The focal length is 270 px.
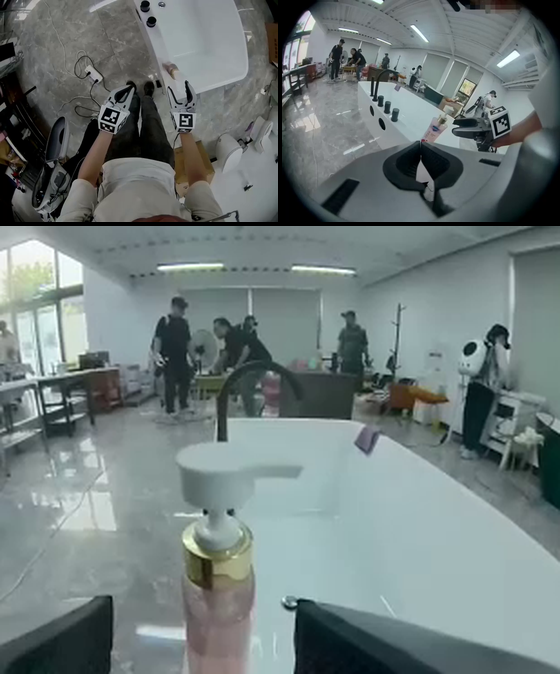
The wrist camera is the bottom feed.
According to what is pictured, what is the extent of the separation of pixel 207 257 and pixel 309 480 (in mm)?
4637

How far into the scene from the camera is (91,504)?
1.478 m

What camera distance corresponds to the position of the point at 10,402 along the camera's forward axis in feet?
5.648

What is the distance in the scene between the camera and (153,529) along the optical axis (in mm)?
1345

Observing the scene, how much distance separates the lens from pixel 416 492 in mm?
960

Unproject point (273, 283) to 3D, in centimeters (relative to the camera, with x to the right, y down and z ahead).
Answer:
(-0.1, -322.6, 496.4)

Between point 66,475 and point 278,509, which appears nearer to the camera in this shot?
point 278,509

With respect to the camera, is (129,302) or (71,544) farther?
(129,302)

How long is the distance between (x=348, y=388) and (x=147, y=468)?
71.52 inches

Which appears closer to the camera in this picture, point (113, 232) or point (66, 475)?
point (66, 475)

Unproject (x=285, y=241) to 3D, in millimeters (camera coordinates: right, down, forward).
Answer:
(276, -3466, 4079)

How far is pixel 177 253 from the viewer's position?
3.953 metres

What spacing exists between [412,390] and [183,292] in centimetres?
424.8

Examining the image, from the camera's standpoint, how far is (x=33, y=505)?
131.4cm

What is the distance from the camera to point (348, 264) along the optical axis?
491.5cm

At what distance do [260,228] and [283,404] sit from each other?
2.947 metres

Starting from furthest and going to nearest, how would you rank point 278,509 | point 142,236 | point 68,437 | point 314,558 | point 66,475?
point 142,236, point 68,437, point 66,475, point 278,509, point 314,558

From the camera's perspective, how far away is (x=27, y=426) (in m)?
2.177

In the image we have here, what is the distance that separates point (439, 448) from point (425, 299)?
289.6cm

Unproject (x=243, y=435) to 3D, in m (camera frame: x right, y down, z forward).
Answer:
(-0.170, -0.070, 1.311)

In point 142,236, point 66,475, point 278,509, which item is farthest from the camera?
point 142,236

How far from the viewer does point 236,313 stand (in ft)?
16.187

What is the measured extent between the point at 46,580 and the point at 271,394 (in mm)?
3248
